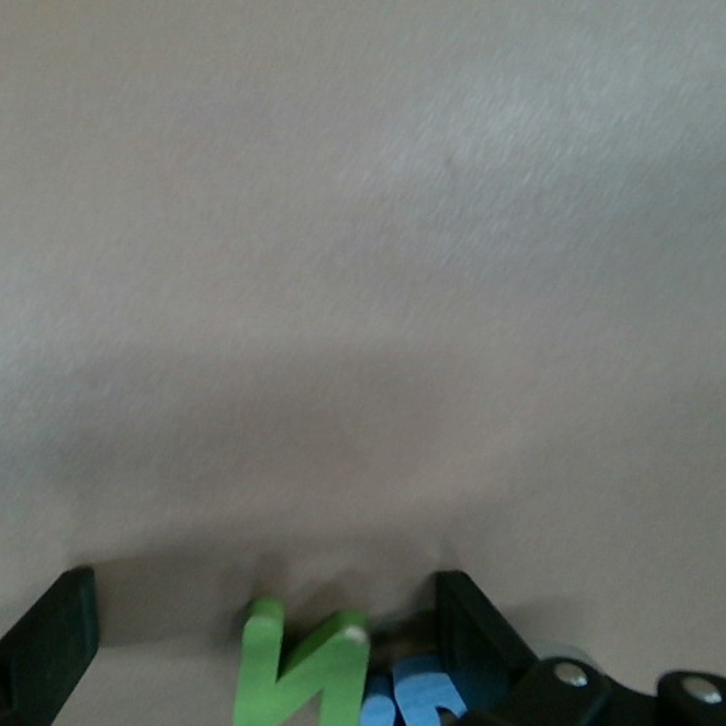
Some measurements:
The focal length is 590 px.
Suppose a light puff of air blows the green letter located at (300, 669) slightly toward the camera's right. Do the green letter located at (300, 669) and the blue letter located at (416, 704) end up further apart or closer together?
Closer together.

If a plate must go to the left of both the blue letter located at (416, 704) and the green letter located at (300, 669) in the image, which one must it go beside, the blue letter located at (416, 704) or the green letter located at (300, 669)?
The green letter.

